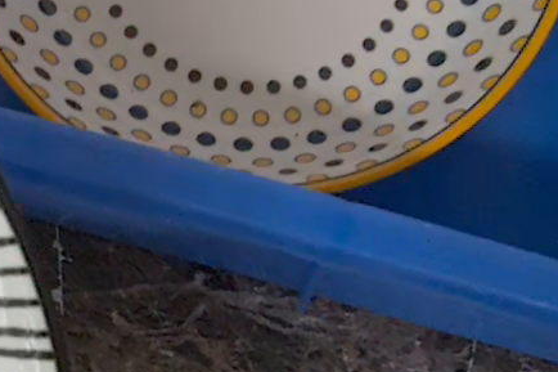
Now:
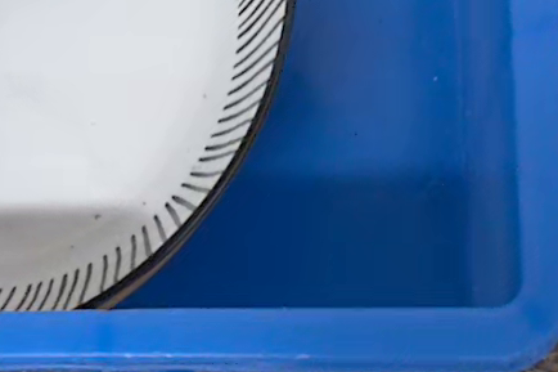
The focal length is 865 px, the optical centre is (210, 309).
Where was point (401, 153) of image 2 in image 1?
[547, 139]
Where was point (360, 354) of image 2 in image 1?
out of view
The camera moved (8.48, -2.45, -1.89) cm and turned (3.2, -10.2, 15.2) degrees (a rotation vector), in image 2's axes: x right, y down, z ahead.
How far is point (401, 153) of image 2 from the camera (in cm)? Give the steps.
Match in image 1: (547, 139)
Lens distortion: small, but non-square pixels can throw off triangulation
Depth by eye ≈ 29.7 cm
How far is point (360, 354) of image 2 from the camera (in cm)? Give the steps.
Match in image 1: out of view, so can't triangulate
Depth by eye ≈ 19.3 cm
